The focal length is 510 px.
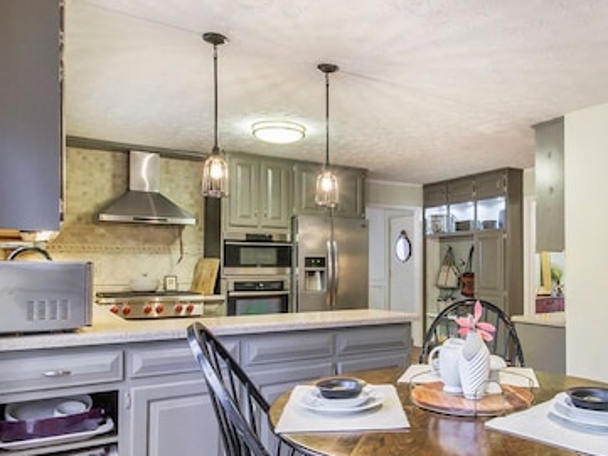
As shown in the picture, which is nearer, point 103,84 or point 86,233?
point 103,84

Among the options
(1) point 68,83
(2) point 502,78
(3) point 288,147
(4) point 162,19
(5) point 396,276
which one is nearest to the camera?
(4) point 162,19

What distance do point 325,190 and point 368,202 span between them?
3.76m

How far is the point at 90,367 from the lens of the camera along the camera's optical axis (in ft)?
6.94

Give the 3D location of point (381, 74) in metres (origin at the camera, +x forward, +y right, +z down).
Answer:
(3.12, 0.48, -0.91)

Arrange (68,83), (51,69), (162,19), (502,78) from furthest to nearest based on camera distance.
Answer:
(68,83) → (502,78) → (162,19) → (51,69)

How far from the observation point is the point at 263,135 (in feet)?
13.1

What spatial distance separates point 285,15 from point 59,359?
1751mm

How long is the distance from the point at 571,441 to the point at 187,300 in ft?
13.6

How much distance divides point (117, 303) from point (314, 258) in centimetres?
192

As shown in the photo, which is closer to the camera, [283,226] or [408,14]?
[408,14]

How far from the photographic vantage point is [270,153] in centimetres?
539

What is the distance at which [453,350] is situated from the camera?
1.56 m

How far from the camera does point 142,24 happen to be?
8.77 ft

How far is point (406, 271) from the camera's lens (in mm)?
6933

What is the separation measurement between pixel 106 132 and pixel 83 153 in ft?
1.71

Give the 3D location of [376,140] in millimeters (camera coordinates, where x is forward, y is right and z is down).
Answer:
(4658, 674, -782)

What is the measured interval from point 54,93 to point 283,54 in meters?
1.21

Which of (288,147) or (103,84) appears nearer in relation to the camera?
(103,84)

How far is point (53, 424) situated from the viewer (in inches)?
81.9

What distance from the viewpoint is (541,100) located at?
3.42 metres

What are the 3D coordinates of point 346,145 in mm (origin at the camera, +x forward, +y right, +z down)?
(4883, 419, -765)

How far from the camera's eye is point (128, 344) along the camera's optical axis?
2191 mm
